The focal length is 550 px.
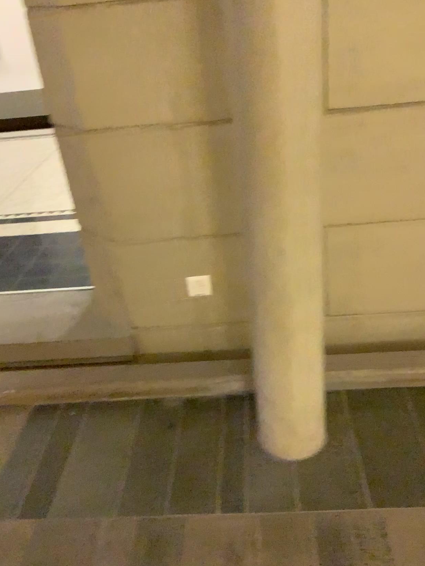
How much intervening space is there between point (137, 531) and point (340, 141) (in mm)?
1359

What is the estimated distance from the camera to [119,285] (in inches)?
84.8

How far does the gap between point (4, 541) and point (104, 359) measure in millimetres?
827

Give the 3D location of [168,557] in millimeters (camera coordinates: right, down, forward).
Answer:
(-119, 741, 1493)

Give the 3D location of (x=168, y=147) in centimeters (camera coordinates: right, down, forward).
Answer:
(-15, -46, 185)

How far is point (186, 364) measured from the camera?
219cm

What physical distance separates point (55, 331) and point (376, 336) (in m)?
1.33

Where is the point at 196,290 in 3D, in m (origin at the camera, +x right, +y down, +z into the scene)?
(-0.06, 0.03, 2.14)

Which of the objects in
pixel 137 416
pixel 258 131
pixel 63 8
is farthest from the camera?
pixel 137 416

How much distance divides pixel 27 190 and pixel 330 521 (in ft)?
11.5

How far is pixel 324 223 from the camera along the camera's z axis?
1.82m

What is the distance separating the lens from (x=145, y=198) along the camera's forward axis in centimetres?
195

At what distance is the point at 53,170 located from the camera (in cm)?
460

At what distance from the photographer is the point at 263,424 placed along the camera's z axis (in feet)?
5.78

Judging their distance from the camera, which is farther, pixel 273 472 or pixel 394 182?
pixel 394 182

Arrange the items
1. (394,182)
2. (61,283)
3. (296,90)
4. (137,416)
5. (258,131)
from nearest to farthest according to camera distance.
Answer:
(296,90) < (258,131) < (394,182) < (137,416) < (61,283)

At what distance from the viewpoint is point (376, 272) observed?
2039 millimetres

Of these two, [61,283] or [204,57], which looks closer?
[204,57]

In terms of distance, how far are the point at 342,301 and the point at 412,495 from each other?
779 mm

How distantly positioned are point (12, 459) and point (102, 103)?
1.23m

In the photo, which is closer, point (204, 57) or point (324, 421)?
point (204, 57)

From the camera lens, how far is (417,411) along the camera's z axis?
1840 mm

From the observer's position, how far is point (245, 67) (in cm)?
119
